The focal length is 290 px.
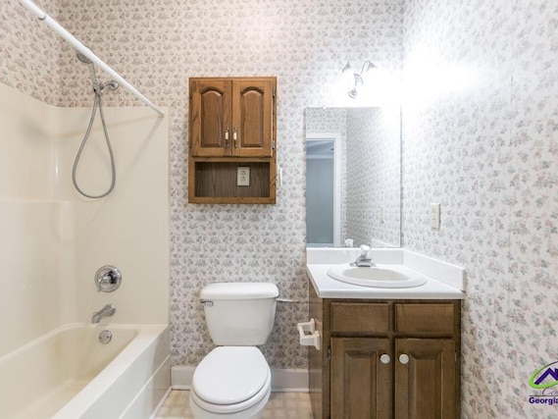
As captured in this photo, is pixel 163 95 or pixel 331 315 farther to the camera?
pixel 163 95

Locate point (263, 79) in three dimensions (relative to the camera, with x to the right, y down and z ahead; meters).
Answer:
(-0.10, -0.80, 1.79)

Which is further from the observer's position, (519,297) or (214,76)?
(214,76)

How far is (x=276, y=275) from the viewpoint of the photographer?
1.98 metres

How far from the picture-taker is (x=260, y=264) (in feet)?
6.49

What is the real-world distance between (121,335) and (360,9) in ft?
8.82

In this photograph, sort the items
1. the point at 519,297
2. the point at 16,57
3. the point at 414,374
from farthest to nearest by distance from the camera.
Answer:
the point at 16,57
the point at 414,374
the point at 519,297

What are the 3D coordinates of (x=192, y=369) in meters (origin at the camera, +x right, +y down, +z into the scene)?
(-0.59, 1.09, 1.97)

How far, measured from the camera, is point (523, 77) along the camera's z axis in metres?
0.97

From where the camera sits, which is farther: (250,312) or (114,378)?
(250,312)

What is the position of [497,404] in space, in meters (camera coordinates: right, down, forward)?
(0.80, 0.71, 1.07)

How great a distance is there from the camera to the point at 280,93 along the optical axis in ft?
6.43

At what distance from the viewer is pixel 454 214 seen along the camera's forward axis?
136 centimetres

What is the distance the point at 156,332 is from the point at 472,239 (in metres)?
1.85

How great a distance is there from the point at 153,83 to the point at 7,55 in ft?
2.50

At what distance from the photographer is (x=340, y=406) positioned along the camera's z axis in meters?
1.28

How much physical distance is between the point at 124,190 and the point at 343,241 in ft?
5.01

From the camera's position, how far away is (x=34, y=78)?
1784mm

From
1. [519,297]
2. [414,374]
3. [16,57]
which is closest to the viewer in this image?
[519,297]

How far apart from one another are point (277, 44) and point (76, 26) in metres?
1.38

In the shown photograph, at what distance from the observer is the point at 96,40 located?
6.47ft

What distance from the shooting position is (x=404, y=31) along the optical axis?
1934 mm

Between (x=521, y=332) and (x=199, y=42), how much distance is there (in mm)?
2265
